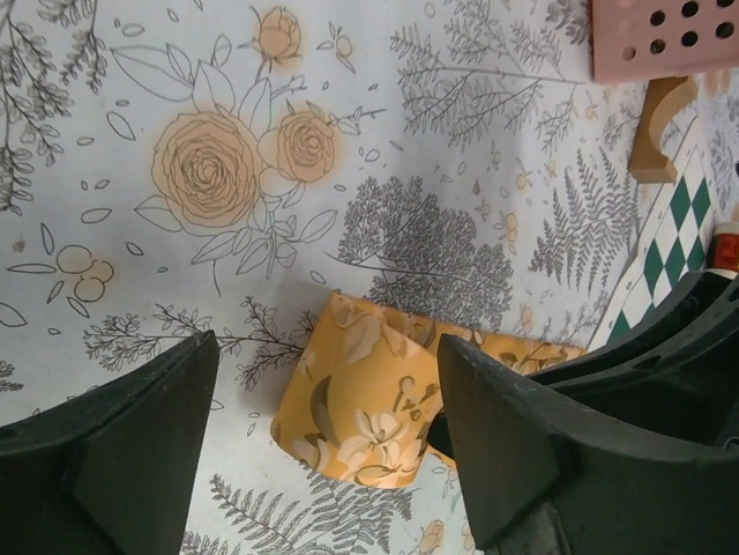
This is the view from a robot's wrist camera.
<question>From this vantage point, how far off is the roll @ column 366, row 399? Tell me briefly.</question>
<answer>The roll @ column 366, row 399 has a depth from the camera of 162 mm.</answer>
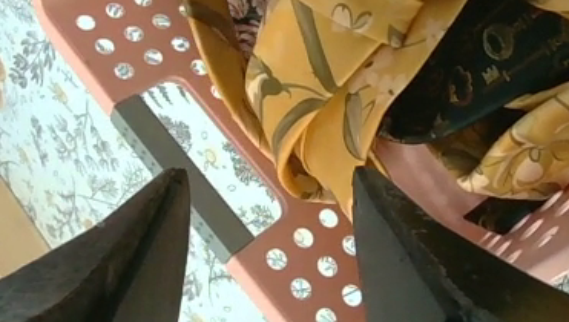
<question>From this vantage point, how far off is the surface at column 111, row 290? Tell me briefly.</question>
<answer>The surface at column 111, row 290 has a depth from the camera of 84 mm.</answer>
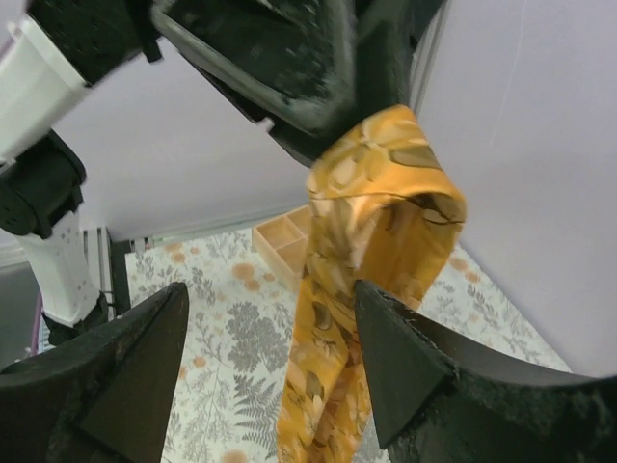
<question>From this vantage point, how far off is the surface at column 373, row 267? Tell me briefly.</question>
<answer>The surface at column 373, row 267 has a depth from the camera of 140 mm.</answer>
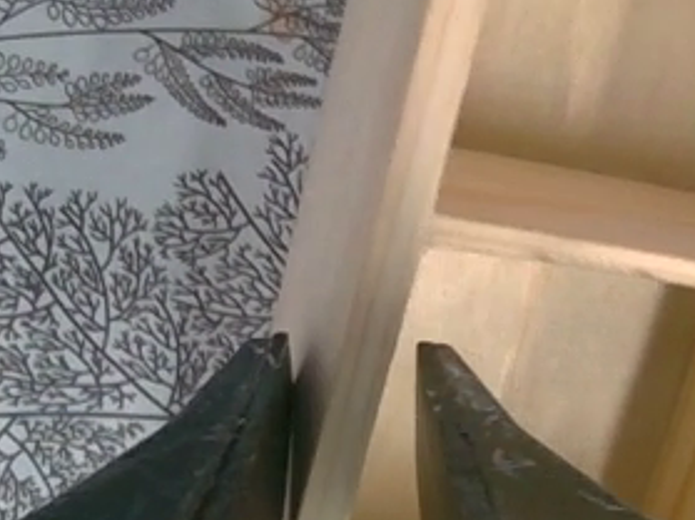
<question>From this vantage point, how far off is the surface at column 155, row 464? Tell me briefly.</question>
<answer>The surface at column 155, row 464 has a depth from the camera of 98 mm.</answer>
